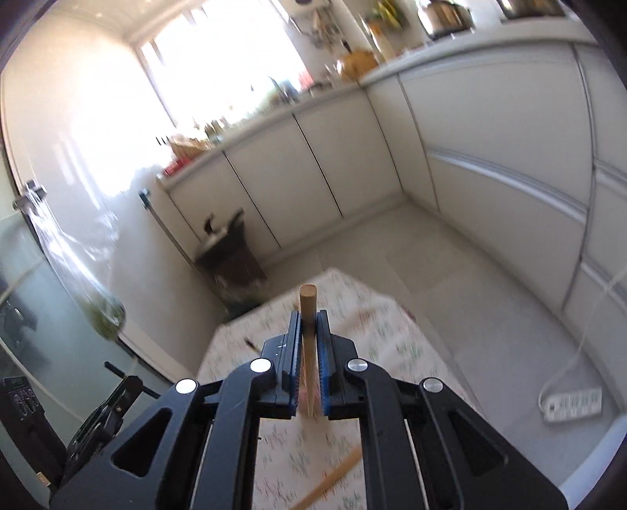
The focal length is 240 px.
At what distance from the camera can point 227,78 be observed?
53.08 inches

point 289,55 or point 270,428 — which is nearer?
point 270,428

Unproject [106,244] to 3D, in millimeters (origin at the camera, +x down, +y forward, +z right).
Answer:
(-32, 369, -419)

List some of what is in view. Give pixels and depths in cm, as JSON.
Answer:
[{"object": "wooden chopstick", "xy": [308, 310], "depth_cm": 11.7}]

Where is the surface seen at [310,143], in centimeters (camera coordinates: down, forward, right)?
(-60.0, 114.9, 0.6)

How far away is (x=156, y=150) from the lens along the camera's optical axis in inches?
46.54

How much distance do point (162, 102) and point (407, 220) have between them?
6.616ft

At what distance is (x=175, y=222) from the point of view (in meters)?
1.16

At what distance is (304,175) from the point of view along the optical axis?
48.57 inches

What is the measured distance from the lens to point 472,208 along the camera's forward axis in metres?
0.72

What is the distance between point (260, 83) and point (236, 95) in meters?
0.32

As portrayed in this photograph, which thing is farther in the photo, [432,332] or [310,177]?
[310,177]

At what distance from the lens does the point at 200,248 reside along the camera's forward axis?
42.64 inches

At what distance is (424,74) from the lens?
0.54 metres

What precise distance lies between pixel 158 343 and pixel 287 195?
0.96 meters

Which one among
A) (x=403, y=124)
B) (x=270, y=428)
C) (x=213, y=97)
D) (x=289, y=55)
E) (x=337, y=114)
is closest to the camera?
(x=270, y=428)

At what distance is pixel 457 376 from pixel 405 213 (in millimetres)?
983

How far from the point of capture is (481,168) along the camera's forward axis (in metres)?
0.56
